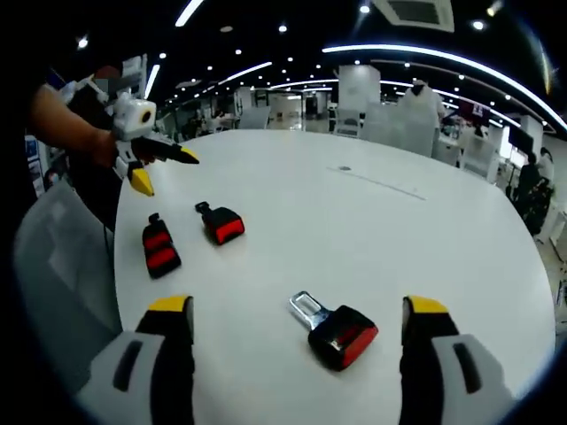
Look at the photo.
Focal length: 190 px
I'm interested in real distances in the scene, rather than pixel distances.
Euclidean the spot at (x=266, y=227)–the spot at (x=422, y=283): 24.8 centimetres
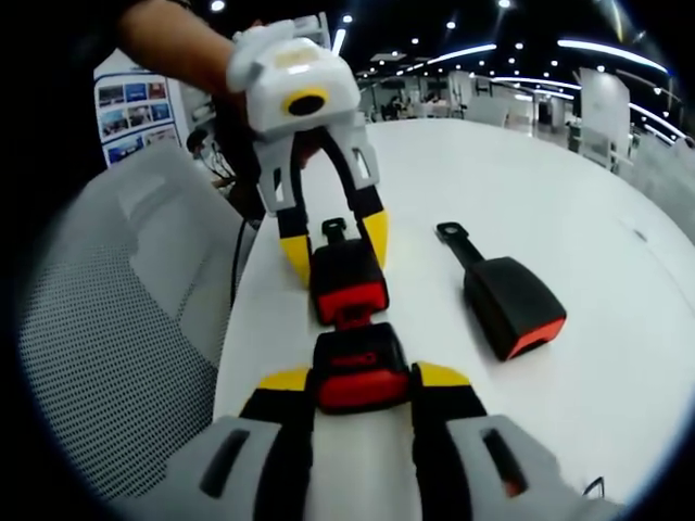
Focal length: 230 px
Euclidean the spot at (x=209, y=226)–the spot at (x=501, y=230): 33.2 centimetres
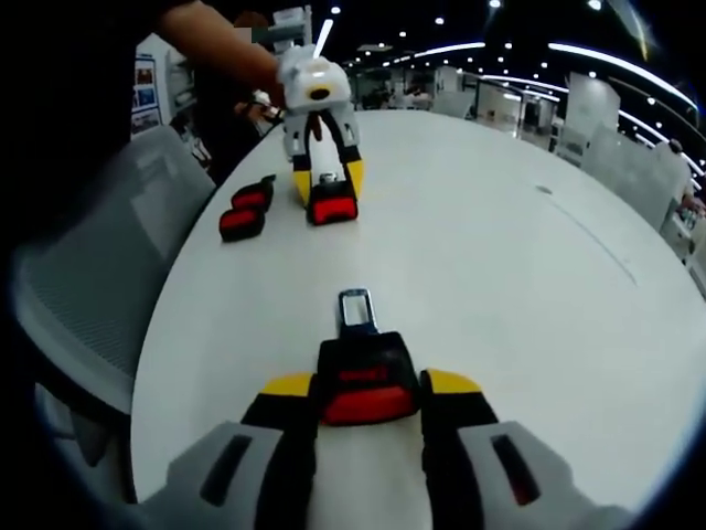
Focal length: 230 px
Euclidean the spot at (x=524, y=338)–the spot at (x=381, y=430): 11.8 centimetres
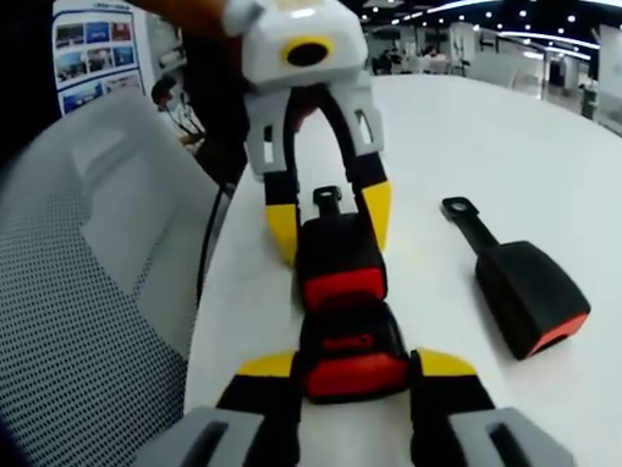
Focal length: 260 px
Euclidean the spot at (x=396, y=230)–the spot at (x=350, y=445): 15.7 centimetres
